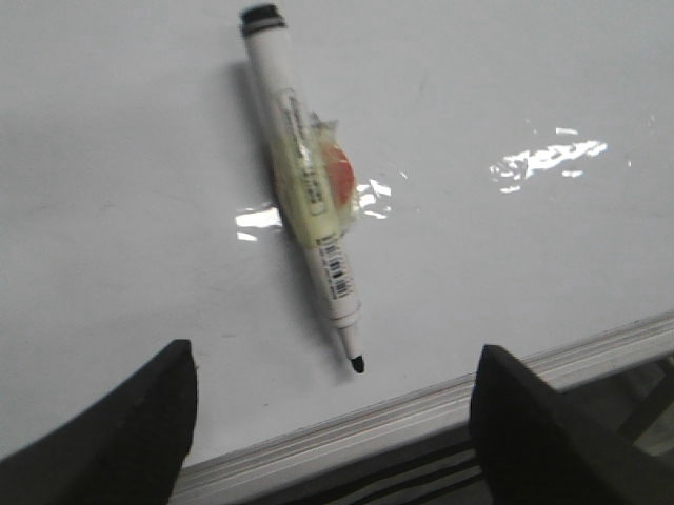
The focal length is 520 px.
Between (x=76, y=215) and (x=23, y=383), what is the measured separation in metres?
0.06

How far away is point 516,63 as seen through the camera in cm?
22.3

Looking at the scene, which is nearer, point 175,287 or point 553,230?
point 175,287

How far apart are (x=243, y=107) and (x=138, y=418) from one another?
0.14 m

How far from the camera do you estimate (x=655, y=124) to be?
0.24 meters

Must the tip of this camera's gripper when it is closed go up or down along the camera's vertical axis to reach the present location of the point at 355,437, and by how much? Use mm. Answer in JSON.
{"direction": "down", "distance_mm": 53}

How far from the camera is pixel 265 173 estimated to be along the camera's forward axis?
0.20 metres

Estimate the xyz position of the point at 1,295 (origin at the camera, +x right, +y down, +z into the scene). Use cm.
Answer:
(-11.7, 2.2, 18.2)

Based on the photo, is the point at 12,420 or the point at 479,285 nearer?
the point at 12,420

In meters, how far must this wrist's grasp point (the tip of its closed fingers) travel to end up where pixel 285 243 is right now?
0.10

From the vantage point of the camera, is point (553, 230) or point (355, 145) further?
point (553, 230)

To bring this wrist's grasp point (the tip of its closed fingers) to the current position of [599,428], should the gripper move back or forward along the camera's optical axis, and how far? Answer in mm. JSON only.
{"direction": "back", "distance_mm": 33}

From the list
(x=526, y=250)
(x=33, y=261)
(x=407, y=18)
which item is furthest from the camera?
(x=526, y=250)

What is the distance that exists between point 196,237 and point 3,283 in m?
0.07

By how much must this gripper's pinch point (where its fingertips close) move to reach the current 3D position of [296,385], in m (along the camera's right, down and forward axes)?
(-0.016, 0.029, 0.094)

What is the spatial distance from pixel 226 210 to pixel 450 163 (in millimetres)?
94

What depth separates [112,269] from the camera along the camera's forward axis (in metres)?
0.19

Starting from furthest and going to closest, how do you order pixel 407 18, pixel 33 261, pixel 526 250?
pixel 526 250 > pixel 407 18 > pixel 33 261

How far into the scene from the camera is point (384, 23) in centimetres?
20.8

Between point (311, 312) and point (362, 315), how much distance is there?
0.02m

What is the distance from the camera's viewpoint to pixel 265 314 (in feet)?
0.67

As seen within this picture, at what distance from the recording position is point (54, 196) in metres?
0.18

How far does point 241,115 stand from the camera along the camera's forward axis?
0.648 ft

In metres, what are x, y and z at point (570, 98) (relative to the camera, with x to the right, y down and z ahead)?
(0.103, -0.059, 0.231)

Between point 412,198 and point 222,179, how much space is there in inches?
3.04

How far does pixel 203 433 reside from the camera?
203mm

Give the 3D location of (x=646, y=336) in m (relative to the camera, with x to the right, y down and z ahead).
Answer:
(0.148, 0.051, 0.253)
